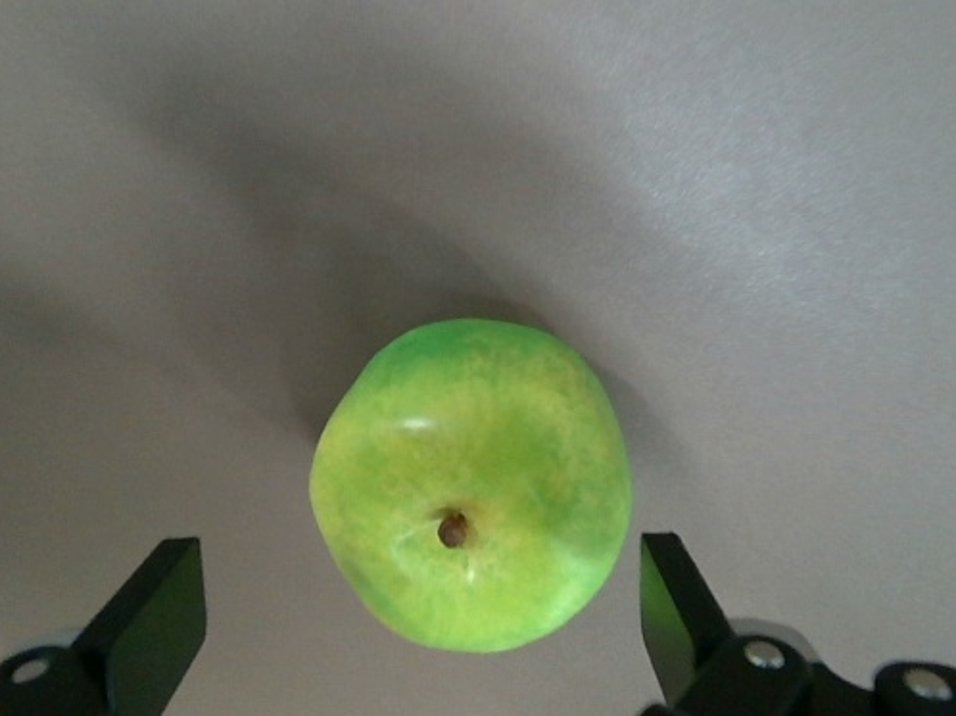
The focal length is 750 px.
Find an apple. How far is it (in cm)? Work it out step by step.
Pixel: (473, 484)
Endpoints: (400, 338), (547, 632)
Size in the image = sqrt((547 - 400)**2 + (632 - 338)**2) = 329 px
Real size ~ 7.5 cm
Depth = focal length * real size / size in the image = 750 * 7.5 / 329 = 17.1 cm
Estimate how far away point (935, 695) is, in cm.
9.2
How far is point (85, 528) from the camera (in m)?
0.25
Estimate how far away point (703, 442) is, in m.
0.22
